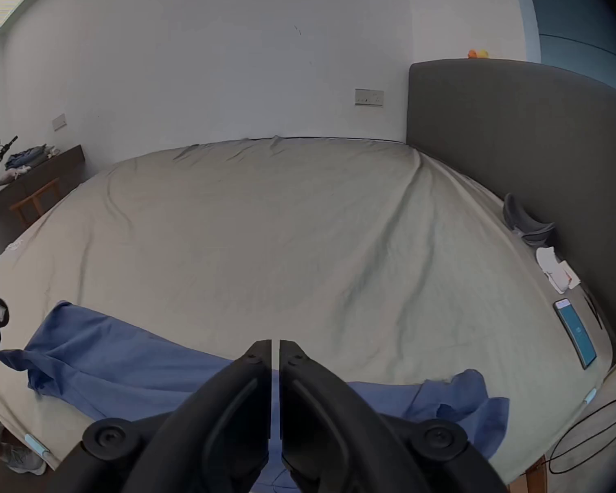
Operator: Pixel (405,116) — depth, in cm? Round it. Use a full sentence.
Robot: From the viewpoint of this photo, pixel (405,116) is 123cm away.
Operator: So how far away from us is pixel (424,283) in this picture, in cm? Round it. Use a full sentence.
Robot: In camera coordinates, pixel (424,283) has a depth of 35cm.
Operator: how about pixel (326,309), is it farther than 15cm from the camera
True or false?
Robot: True.
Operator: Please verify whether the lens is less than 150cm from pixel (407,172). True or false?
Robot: True.
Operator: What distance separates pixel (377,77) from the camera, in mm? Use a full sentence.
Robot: From where the picture was taken, pixel (377,77) is about 1089mm away.
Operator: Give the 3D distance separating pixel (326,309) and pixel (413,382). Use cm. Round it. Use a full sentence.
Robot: As the crow flies, pixel (326,309) to pixel (413,382) is 15cm.
